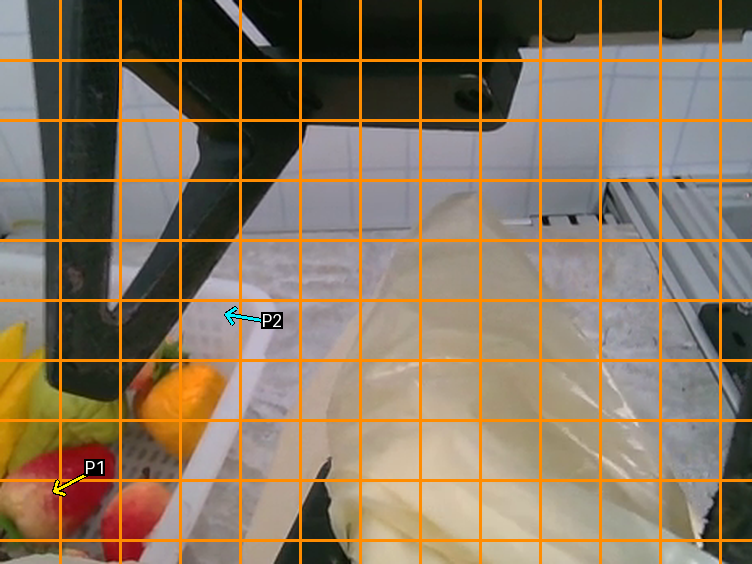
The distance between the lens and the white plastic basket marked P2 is 17.3 inches.
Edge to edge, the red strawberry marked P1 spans 2.7 inches.
